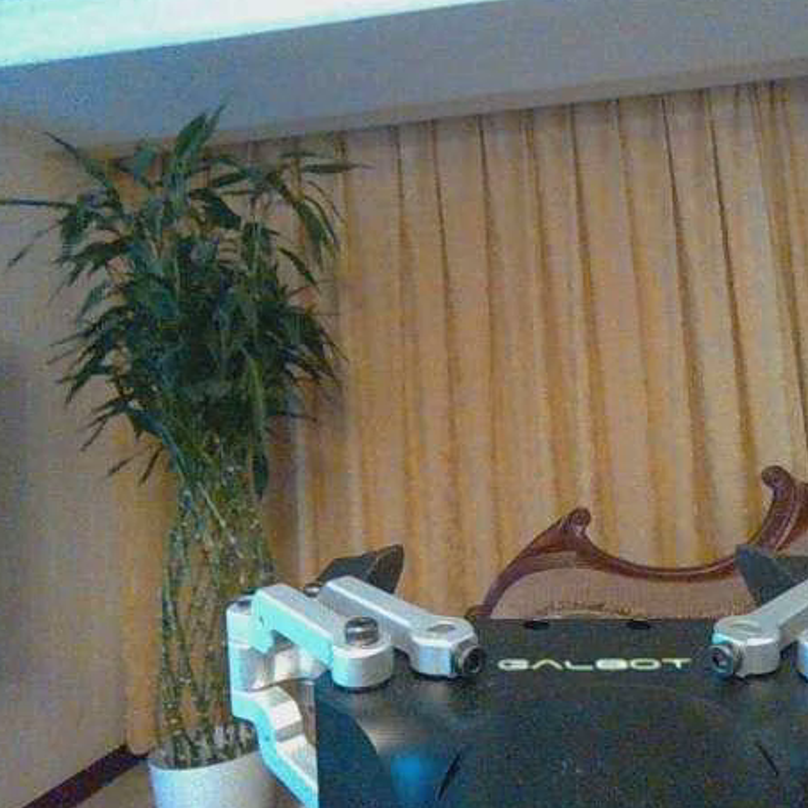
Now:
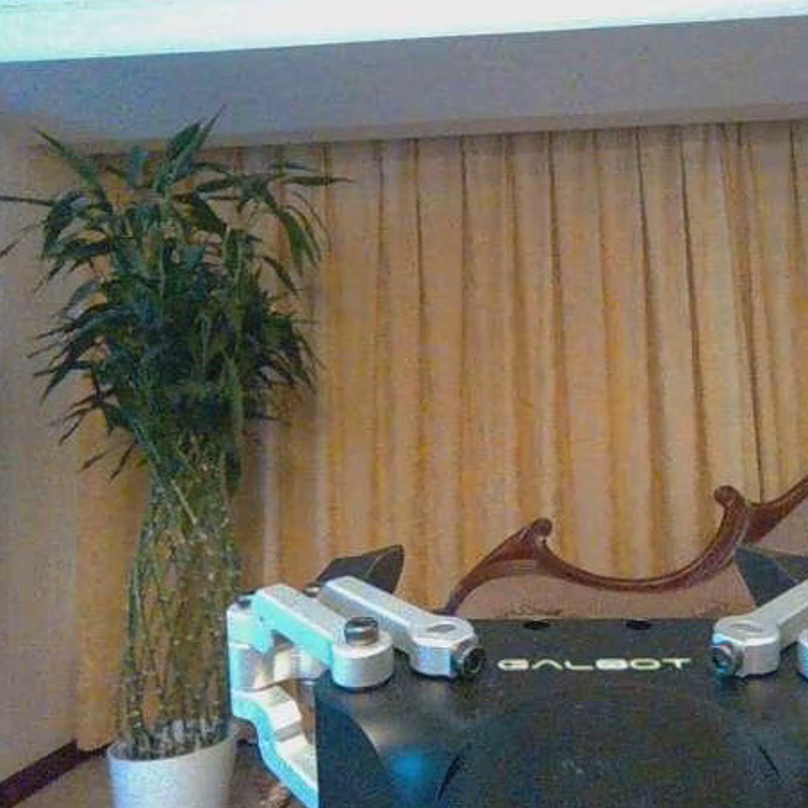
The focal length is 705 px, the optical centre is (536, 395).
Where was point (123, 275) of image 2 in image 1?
[139, 276]
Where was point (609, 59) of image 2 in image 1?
[629, 19]
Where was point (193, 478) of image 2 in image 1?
[220, 481]
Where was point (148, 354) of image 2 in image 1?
[168, 354]
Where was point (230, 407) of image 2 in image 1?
[253, 406]
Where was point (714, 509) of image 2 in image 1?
[762, 491]
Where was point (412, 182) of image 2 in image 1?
[431, 166]
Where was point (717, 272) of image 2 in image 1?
[755, 241]
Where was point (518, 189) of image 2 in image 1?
[540, 167]
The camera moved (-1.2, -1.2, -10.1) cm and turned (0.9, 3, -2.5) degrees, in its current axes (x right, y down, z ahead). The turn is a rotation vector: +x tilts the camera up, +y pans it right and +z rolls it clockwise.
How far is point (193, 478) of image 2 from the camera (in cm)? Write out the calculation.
In image 1: (220, 481)
Lens distortion: small
With the camera's turn undone = (220, 481) rotated by (-0.9, -3, 2.5) degrees = (170, 480)
Shift in x = 170 - 193 = -23 px
Pixels from centre = 170 - 536 = -366 px
Depth = (focal length · move right - pixels from centre · move ahead) / shift = (705 · (-1.2) - (-366) · (-10.1)) / (-23) = (-846 - 3696.6) / (-23) = -4542.6 / (-23) = 197.5 cm
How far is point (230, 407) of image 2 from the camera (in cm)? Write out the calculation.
In image 1: (253, 406)
Lens distortion: small
With the camera's turn undone = (253, 406) rotated by (-0.9, -3, 2.5) degrees = (209, 404)
Shift in x = 209 - 230 = -21 px
Pixels from centre = 209 - 536 = -327 px
Depth = (focal length · move right - pixels from centre · move ahead) / shift = (705 · (-1.2) - (-327) · (-10.1)) / (-21) = (-846 - 3302.7) / (-21) = -4148.7 / (-21) = 197.6 cm
